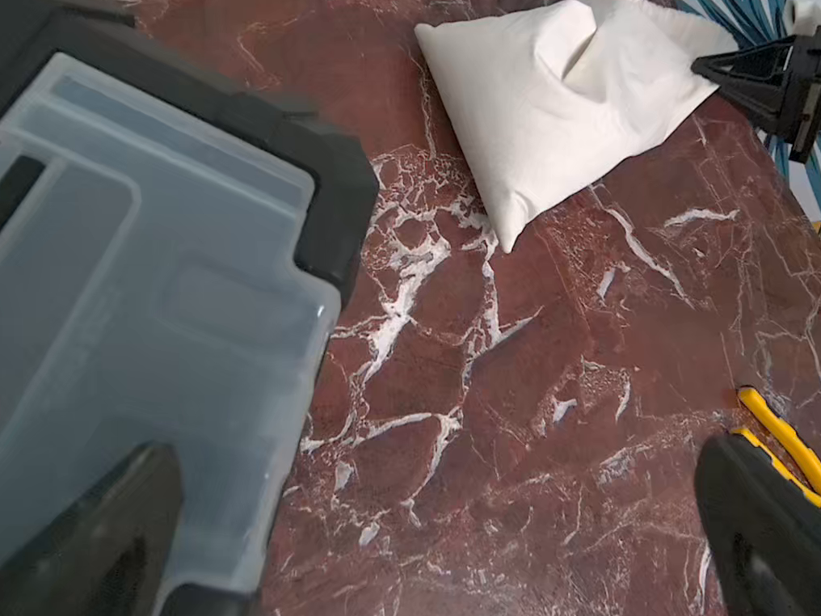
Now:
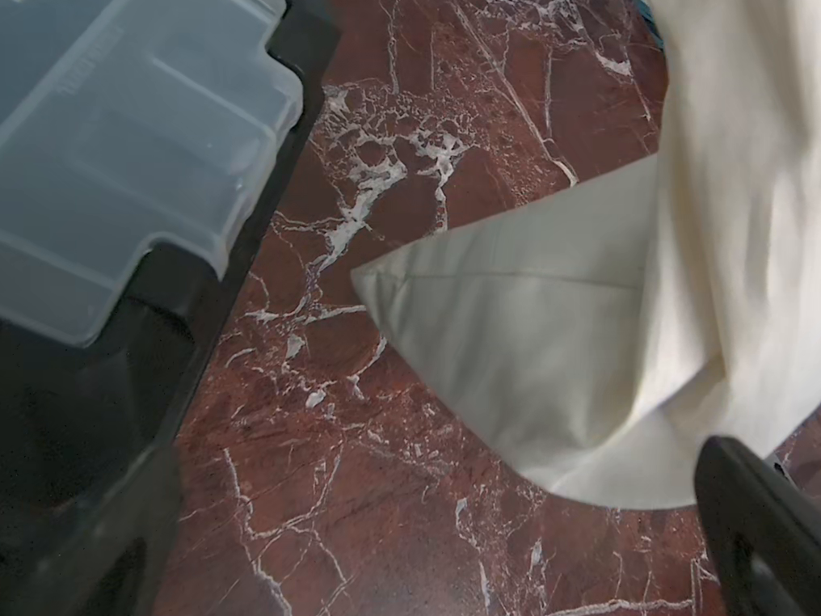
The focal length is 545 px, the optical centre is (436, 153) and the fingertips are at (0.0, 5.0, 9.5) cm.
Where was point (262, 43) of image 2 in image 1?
[289, 250]
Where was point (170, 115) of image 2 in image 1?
[182, 393]
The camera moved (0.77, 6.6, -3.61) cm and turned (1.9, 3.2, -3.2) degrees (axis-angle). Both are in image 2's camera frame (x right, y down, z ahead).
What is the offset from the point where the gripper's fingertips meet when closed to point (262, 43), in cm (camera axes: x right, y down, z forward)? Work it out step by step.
Match in image 1: (289, 250)
Lens distortion: small
Corrected for the turn = (289, 250) rotated by (-1.9, -3.2, 3.2) degrees = (249, 261)
Disparity in y = 261 - 43 = 218 px
Pixels from centre = 261 - 153 = 108 px
Depth = (focal length · move down - pixels from centre · move ahead) / disparity = (545 · 6.6 - 108 · (-3.61)) / 218 = (3597 - (-389.88)) / 218 = 3986.88 / 218 = 18.3 cm
Right of the camera ≈ -5.9 cm
Down from the camera ≈ -3.5 cm
Offset = (right, down, depth) - fingertips = (-5.9, -3.5, 18.3) - (0.0, 5.0, 9.5) = (-5.9, -8.5, 8.8) cm
Between the fingers? no
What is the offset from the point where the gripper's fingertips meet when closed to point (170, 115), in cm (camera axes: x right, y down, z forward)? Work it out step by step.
Match in image 1: (182, 393)
Lens distortion: small
Corrected for the turn = (182, 393) rotated by (-1.9, -3.2, 3.2) degrees = (125, 406)
Disparity in y = 406 - 115 = 291 px
Pixels from centre = 406 - 153 = 253 px
Depth = (focal length · move down - pixels from centre · move ahead) / disparity = (545 · 6.6 - 253 · (-3.61)) / 291 = (3597 - (-913.33)) / 291 = 4510.33 / 291 = 15.5 cm
Right of the camera = (x - centre x) · depth / focal length = (170 - 436) · 15.5 / 545 = -7.6 cm
Down from the camera = (y - centre y) · depth / focal length = (115 - 153) · 15.5 / 545 = -1.1 cm
Offset = (right, down, depth) - fingertips = (-7.6, -1.1, 15.5) - (0.0, 5.0, 9.5) = (-7.6, -6.1, 6.0) cm
Between the fingers? no
